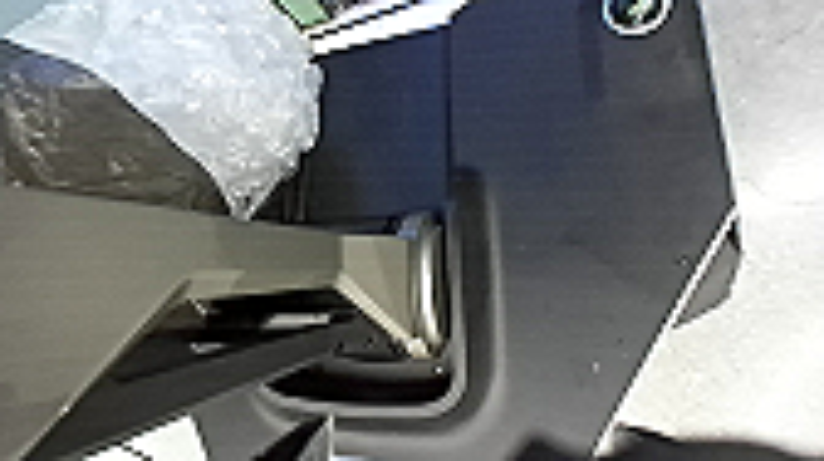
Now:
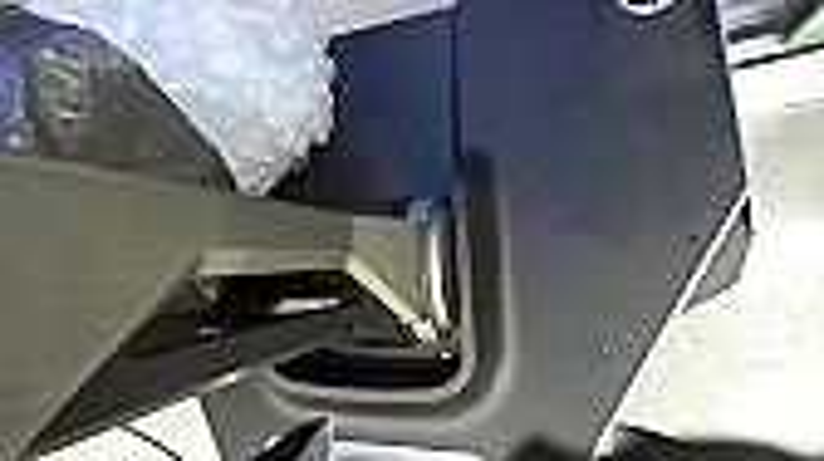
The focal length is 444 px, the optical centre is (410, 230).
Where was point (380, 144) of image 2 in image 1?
[363, 163]
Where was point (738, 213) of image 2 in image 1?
[716, 235]
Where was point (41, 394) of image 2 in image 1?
on the gripper
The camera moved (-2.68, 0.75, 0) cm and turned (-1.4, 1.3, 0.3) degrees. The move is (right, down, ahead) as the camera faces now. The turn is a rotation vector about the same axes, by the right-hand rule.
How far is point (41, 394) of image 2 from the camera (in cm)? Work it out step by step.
Same point in image 1: it moves with the camera, so can't triangulate
Estimated depth ≈ 10.2 cm
